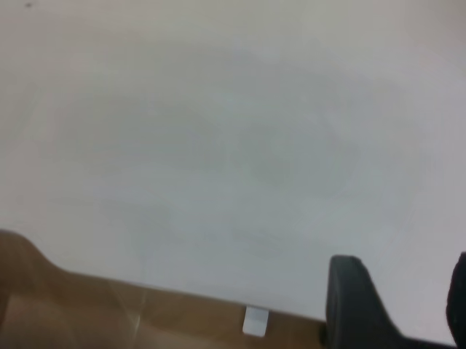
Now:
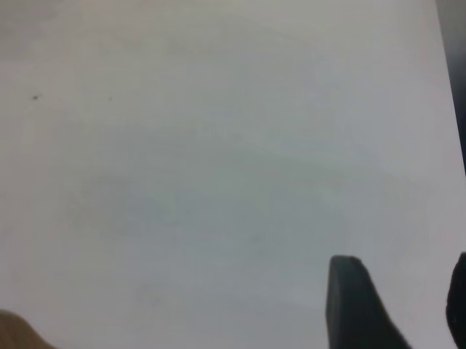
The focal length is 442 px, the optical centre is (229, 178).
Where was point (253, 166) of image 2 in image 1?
[264, 89]
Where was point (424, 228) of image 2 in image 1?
[440, 160]
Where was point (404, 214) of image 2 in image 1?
[420, 144]
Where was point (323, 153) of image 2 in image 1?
[341, 76]
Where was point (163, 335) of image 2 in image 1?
[168, 258]
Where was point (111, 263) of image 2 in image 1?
[115, 187]
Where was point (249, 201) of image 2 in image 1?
[258, 126]
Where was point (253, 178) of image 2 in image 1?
[264, 102]
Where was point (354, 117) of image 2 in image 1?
[378, 36]
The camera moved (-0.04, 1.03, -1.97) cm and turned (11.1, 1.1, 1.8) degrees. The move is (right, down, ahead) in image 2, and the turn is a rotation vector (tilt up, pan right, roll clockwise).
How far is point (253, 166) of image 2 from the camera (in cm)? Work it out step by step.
Same point in image 1: (264, 89)
Lens distortion: small
Corrected for the turn = (264, 89) rotated by (-11.1, -1.1, -1.8) degrees = (253, 175)
Disparity in y = 175 − 166 = 9 px, too small to triangulate
Depth ≈ 50.9 cm
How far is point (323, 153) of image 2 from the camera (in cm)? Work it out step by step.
Same point in image 1: (341, 76)
Lens distortion: small
Corrected for the turn = (341, 76) rotated by (-11.1, -1.1, -1.8) degrees = (327, 160)
Disparity in y = 160 − 153 = 7 px, too small to triangulate
Depth ≈ 52.6 cm
